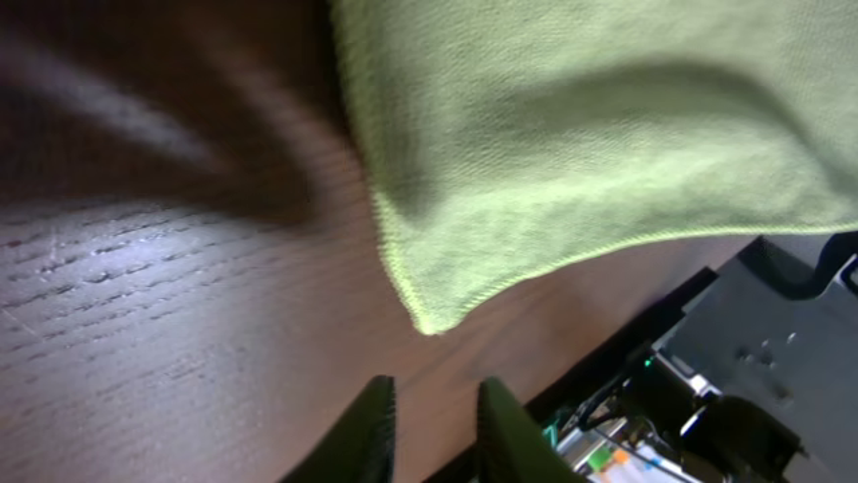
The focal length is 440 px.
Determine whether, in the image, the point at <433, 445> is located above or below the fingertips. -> below
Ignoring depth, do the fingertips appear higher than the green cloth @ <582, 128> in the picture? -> no
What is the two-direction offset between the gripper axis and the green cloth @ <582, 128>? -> 4.1cm right / 4.8cm up
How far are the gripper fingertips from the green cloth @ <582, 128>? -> roughly 7.9cm
